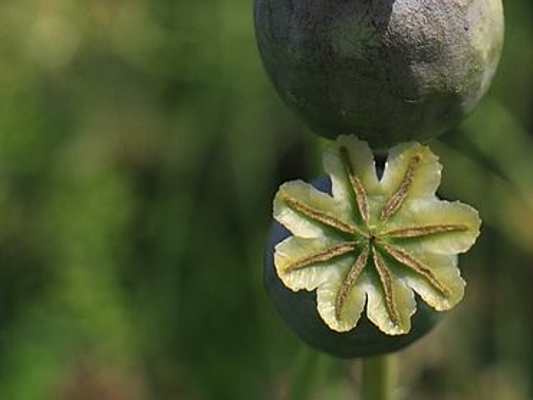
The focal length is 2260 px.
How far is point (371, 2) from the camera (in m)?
0.303
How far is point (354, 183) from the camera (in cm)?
30.9
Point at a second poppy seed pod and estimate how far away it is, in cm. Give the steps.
Location: (384, 46)
Opposite edges: (266, 64), (502, 32)
Size in the image = √((502 - 266)² + (64 - 32)²) = 238 px
Physical size ≈ 3.2 cm
Distance from the camera = focal length · physical size / size in the image = 2260 · 3.2 / 238 = 30.4 cm
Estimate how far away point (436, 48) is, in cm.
30.7
